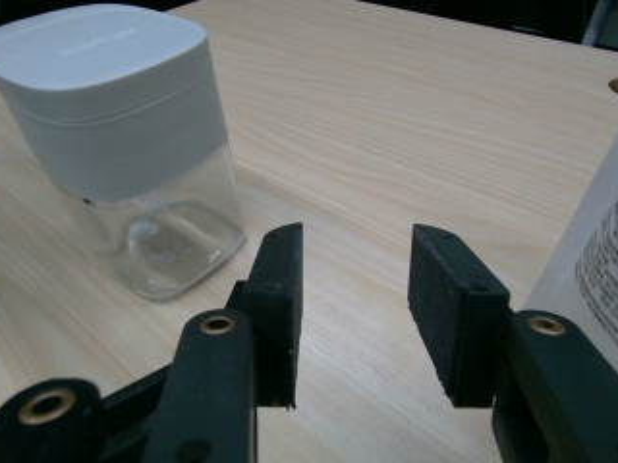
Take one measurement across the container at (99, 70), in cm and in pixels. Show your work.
True size ~ 7.4 cm
Opposite edges: (53, 179), (214, 84)
Size in pixels = sqrt((214 - 53)**2 + (179 - 84)**2) = 187 px
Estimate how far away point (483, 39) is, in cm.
46.3
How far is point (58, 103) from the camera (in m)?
0.139
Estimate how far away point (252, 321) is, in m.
0.073
